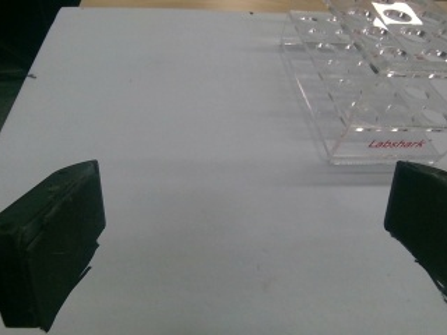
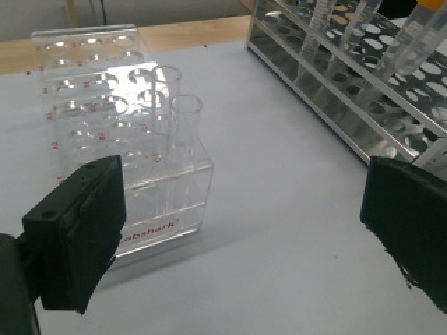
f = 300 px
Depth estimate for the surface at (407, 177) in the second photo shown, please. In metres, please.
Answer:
That's 0.08 m.
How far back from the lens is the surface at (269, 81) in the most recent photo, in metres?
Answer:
0.35 m.
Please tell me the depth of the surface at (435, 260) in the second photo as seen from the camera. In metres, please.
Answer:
Approximately 0.07 m.
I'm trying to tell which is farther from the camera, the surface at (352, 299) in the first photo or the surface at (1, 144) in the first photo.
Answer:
The surface at (1, 144) in the first photo.
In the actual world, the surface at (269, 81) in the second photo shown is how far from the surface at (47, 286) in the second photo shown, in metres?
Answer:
~0.32 m
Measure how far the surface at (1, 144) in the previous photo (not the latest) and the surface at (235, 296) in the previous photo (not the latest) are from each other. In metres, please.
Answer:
Somewhere around 0.17 m.
